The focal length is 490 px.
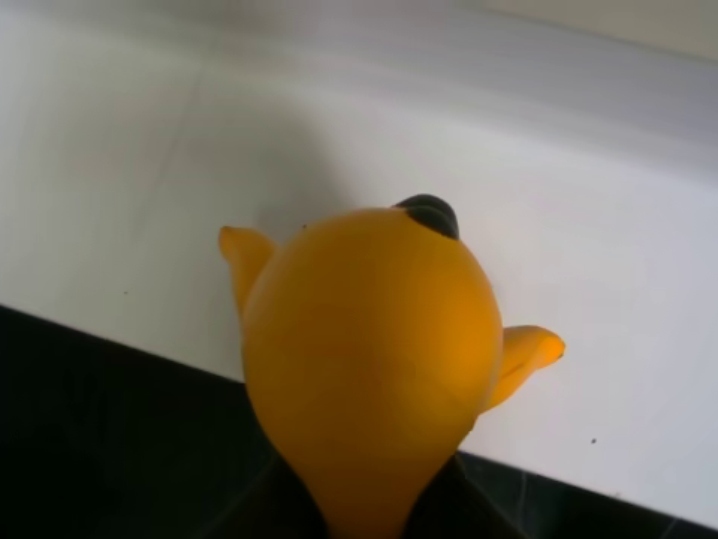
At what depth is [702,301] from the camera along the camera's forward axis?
0.631 feet

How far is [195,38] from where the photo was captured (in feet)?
0.72

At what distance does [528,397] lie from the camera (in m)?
0.18

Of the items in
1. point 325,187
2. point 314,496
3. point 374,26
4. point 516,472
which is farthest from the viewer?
point 374,26

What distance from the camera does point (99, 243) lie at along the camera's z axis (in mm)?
194

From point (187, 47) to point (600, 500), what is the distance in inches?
9.87

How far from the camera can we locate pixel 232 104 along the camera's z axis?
21.2 cm

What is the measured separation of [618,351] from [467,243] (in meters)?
0.07

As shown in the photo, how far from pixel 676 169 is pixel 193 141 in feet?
0.67

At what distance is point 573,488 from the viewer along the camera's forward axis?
6.87 inches

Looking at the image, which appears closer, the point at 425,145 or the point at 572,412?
the point at 572,412

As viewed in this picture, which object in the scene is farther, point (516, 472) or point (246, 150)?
point (246, 150)

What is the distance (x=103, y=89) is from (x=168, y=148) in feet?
0.15

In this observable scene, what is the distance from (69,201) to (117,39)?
8.2 cm

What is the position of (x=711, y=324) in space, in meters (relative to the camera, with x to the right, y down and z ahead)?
(0.134, 0.021, 0.190)

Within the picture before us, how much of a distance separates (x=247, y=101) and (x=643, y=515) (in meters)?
0.22

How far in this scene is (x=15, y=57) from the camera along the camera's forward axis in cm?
21.7

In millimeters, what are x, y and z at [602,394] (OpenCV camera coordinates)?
(89, 46, 182)

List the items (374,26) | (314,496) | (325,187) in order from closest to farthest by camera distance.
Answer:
(314,496) → (325,187) → (374,26)

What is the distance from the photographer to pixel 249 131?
0.21 metres

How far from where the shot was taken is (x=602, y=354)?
0.611 ft

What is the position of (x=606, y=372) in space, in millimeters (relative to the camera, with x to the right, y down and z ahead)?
(92, 38, 185)

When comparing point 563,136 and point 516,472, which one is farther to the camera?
point 563,136
